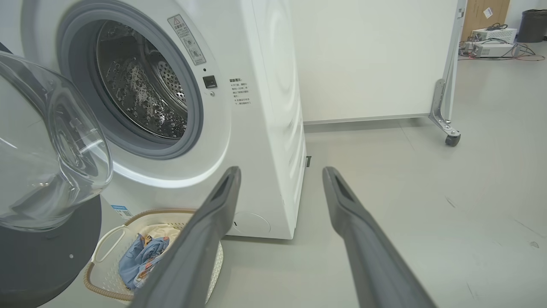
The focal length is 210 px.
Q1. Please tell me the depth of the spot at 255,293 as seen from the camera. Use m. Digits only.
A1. 0.509

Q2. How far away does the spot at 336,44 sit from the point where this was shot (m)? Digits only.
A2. 0.833

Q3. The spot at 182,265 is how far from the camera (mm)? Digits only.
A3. 61

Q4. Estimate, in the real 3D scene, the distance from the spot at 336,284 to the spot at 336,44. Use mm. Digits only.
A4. 855

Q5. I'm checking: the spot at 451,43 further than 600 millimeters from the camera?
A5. yes

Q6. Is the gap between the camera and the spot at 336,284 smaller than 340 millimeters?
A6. no

